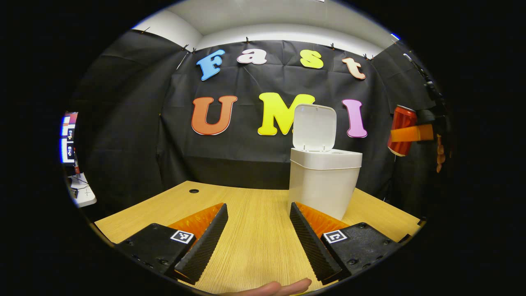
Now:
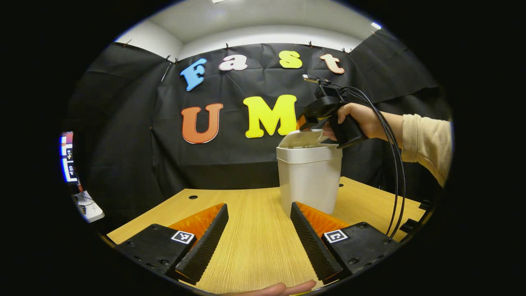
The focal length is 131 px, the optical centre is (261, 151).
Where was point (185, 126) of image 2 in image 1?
[196, 115]
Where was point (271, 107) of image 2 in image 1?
[288, 106]
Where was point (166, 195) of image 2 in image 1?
[166, 185]
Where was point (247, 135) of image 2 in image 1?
[259, 131]
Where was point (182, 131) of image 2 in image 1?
[192, 121]
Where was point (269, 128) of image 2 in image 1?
[284, 126]
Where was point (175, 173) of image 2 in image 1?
[179, 163]
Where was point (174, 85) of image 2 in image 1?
[189, 73]
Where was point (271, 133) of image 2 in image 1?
[285, 132]
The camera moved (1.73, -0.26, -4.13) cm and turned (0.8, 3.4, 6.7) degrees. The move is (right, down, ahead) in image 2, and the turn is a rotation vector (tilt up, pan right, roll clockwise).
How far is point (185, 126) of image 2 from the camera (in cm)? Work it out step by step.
In image 1: (196, 115)
Lens distortion: too large to triangulate
Depth by eye ≈ 75.2 cm
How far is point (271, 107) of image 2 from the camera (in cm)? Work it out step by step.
In image 1: (288, 106)
Lens distortion: too large to triangulate
Depth by eye ≈ 80.5 cm
